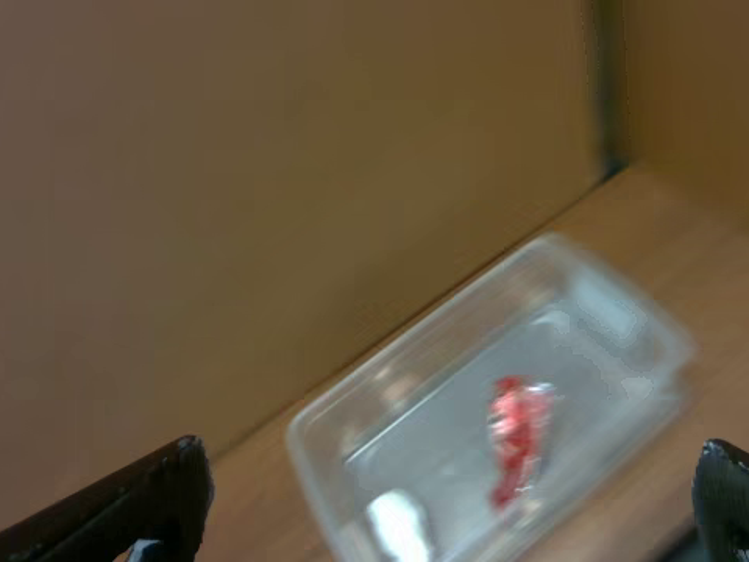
**Question:** Would the red wrapper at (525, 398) remain out ahead of the end effector after it moves 59 cm forward? Format: JSON
**Answer:** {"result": false}

**Question:** The red wrapper: left or right of the hand? Format: JSON
**Answer:** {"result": "right"}

